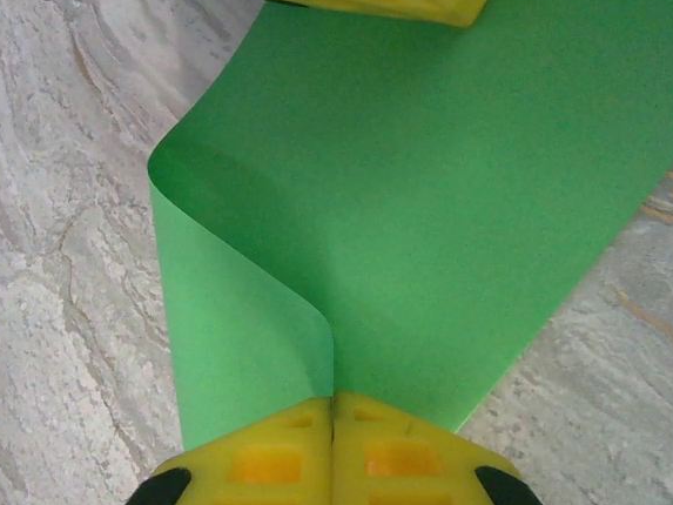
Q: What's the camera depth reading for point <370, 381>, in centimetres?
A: Close to 10.3 cm.
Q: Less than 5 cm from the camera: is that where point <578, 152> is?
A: no
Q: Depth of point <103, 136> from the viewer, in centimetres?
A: I'd estimate 13.8 cm.
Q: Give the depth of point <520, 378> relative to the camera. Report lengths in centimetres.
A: The depth is 9.5 cm.
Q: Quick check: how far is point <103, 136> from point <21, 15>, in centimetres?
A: They're about 6.1 cm apart.
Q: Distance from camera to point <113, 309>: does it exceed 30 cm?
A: no
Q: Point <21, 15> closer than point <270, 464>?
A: no
